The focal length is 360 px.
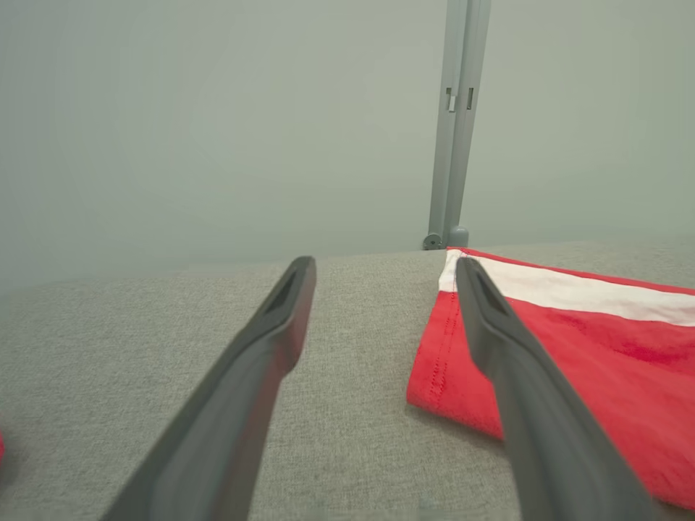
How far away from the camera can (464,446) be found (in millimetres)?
179

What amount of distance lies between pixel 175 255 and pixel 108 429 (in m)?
0.498

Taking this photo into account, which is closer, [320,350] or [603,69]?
[320,350]

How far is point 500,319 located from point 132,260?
708 mm

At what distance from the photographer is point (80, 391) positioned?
22.4 centimetres

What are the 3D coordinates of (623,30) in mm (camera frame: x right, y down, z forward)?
(453, -380, 520)

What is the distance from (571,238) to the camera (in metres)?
0.714

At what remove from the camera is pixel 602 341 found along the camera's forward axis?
0.218 m

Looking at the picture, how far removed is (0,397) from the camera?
0.224 metres

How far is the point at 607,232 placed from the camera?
2.347 ft

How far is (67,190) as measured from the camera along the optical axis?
583 millimetres

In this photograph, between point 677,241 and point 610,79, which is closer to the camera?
point 677,241

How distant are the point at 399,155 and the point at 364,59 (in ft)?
0.516

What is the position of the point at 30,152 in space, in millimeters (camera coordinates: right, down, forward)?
(-482, -165, 549)

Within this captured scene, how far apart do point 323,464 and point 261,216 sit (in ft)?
1.654

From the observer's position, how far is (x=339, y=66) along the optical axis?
20.36 inches
